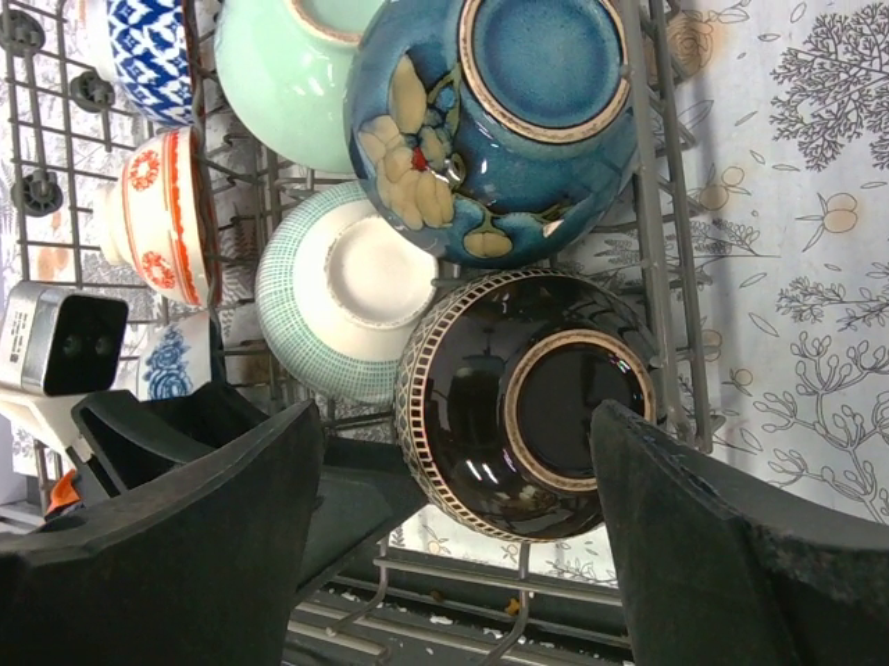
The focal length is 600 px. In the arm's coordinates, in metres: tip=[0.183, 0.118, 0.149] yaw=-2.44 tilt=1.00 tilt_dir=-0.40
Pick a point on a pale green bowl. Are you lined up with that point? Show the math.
Pale green bowl: pixel (286, 40)
Going straight down, the gripper lands at: (549, 393)
Gap right in the picture ≈ -0.125 m
Gap up in the picture ≈ 0.143 m
Picture right, in the arm's axes = (cos(yaw), sin(yaw)) = (cos(-2.44), sin(-2.44)) = (-0.764, -0.645)
Picture up, in the arm's axes = (-sin(yaw), cos(yaw)) = (0.645, -0.764)
Move = gap right × picture right + gap up × picture up = -0.125 × (-0.764, -0.645) + 0.143 × (0.645, -0.764) = (0.188, -0.029) m
New position = tip + move = (0.183, 0.118) + (0.188, -0.029) = (0.371, 0.089) m
Distance to move = √(0.188² + (-0.029)²) = 0.190 m
Lined up (within 0.02 m)? 0.190 ≥ 0.02, so no
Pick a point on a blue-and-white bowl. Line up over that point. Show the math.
Blue-and-white bowl: pixel (160, 83)
Going straight down, the gripper lands at: (549, 393)
Gap right in the picture ≈ -0.261 m
Gap up in the picture ≈ 0.163 m
Picture right, in the arm's axes = (cos(yaw), sin(yaw)) = (cos(-2.44), sin(-2.44)) = (-0.764, -0.645)
Picture up, in the arm's axes = (-sin(yaw), cos(yaw)) = (0.645, -0.764)
Move = gap right × picture right + gap up × picture up = -0.261 × (-0.764, -0.645) + 0.163 × (0.645, -0.764) = (0.305, 0.044) m
New position = tip + move = (0.183, 0.118) + (0.305, 0.044) = (0.488, 0.162) m
Distance to move = √(0.305² + 0.044²) = 0.308 m
Lined up already (within 0.02 m)? 0.308 ≥ 0.02, so no
